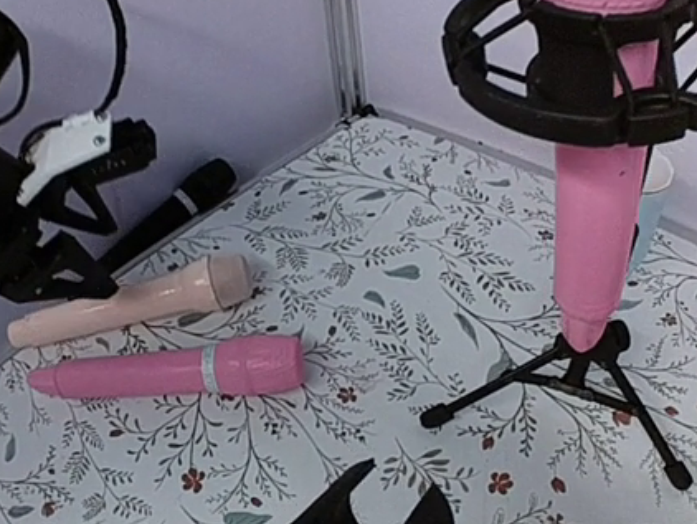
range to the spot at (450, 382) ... 0.401 meters.
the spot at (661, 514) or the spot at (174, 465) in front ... The spot at (661, 514).
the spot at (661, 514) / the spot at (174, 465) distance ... 0.336 meters.
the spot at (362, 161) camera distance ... 0.629 meters.
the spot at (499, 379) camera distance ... 0.352 meters.
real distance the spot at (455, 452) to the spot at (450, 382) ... 0.058 meters.
